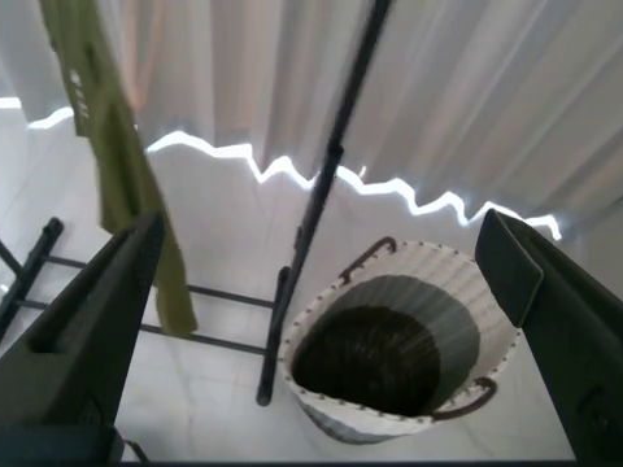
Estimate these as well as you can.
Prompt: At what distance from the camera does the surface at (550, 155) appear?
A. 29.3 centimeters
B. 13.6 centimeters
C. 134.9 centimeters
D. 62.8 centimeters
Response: C. 134.9 centimeters

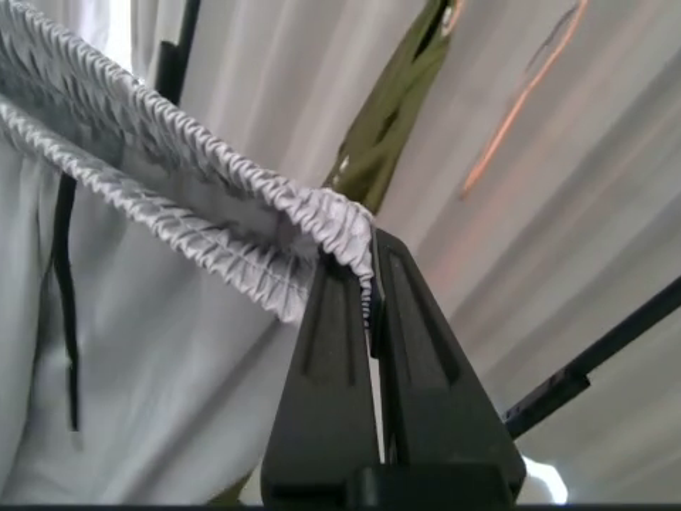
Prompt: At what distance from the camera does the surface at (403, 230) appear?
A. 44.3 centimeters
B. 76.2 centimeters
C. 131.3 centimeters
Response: C. 131.3 centimeters

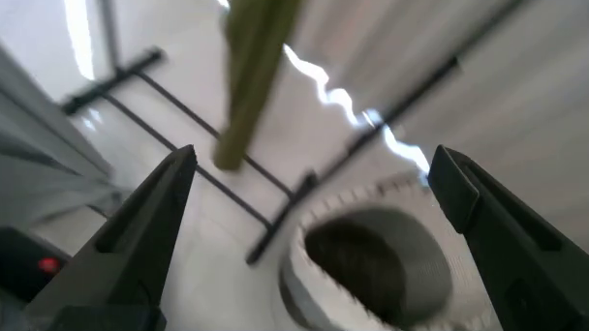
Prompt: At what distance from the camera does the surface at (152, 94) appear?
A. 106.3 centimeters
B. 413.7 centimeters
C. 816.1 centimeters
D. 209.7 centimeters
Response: A. 106.3 centimeters

